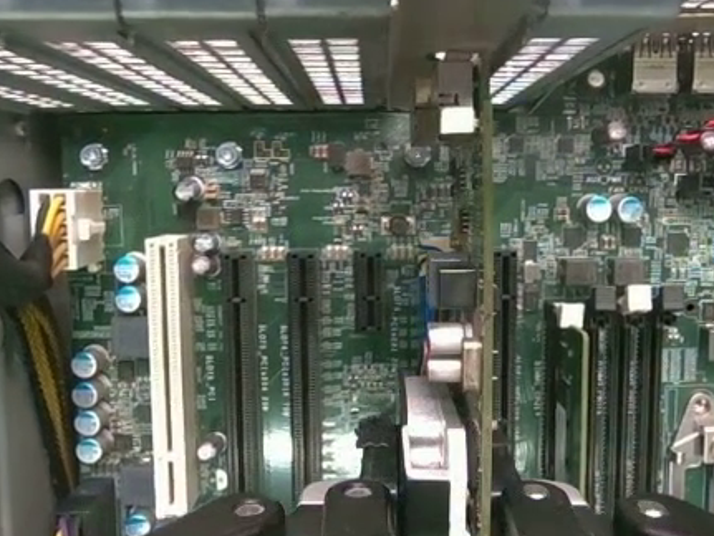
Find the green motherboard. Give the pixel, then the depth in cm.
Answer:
(330,171), 20.3 cm

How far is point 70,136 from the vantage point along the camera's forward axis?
0.671 feet

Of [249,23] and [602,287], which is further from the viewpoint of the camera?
[602,287]

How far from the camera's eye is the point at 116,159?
0.672 feet

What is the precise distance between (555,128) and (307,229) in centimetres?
8.4

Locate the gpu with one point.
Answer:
(486, 338)

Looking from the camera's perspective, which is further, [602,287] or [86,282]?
[86,282]

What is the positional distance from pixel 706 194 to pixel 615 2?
0.430ft

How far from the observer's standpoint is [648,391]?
204 mm

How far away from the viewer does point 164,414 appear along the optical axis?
0.200 meters

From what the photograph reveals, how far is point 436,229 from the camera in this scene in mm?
204

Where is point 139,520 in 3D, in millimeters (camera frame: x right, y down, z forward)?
(-68, 79, 211)

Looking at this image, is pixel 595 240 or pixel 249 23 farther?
pixel 595 240

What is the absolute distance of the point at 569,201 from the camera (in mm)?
202

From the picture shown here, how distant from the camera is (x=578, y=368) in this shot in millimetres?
178

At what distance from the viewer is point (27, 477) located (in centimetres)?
20.0

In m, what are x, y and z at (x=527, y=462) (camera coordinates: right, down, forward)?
(0.055, 0.063, 0.210)

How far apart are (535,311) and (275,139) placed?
3.87 inches

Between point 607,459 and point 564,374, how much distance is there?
0.136 ft
